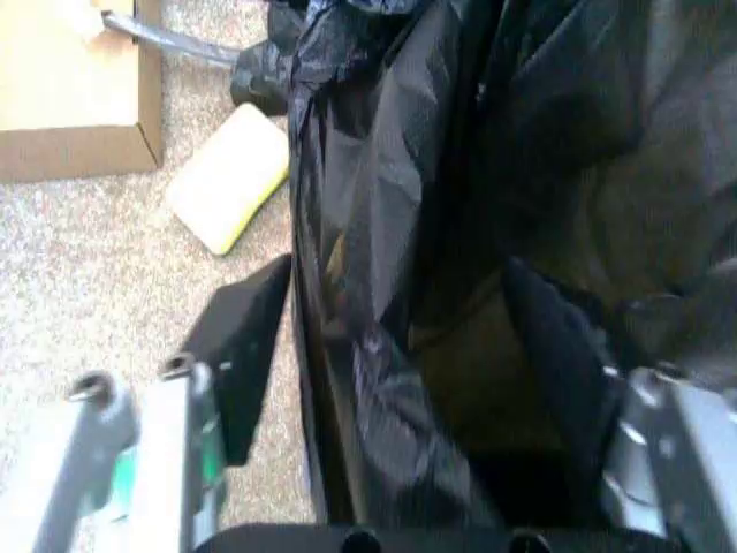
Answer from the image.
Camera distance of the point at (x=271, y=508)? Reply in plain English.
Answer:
From the viewpoint of this photo, the point at (x=271, y=508) is 314 millimeters away.
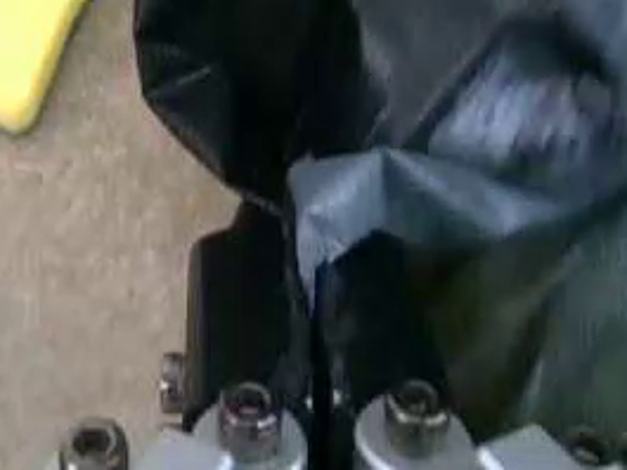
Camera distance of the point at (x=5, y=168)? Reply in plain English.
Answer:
From the viewpoint of this photo, the point at (x=5, y=168) is 373 millimeters away.
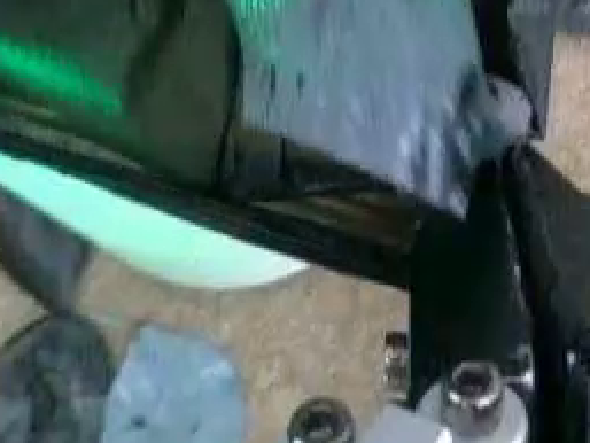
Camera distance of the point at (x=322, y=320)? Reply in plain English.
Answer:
From the viewpoint of this photo, the point at (x=322, y=320) is 366 millimeters away.
